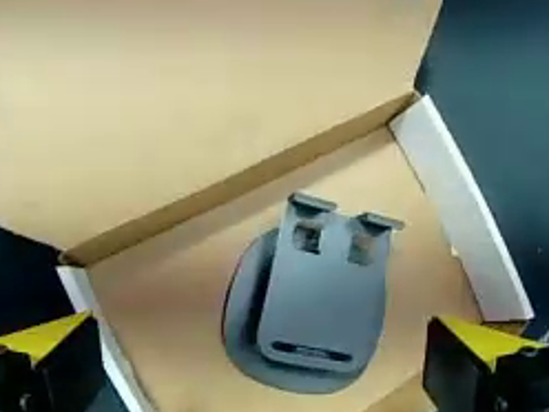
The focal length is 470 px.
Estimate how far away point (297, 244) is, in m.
0.221
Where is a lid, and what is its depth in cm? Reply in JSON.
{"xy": [160, 12], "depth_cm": 18.2}
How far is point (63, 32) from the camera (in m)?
0.166
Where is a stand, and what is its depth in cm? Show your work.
Location: (319, 297)
Opposite edges: (234, 274), (383, 317)
Size in pixels = sqrt((383 - 234)^2 + (317 - 274)^2) = 155 px
Physical size ≈ 7.6 cm
Distance = focal length * physical size / size in pixels = 470 * 7.6 / 155 = 23.0 cm
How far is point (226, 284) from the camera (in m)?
0.220
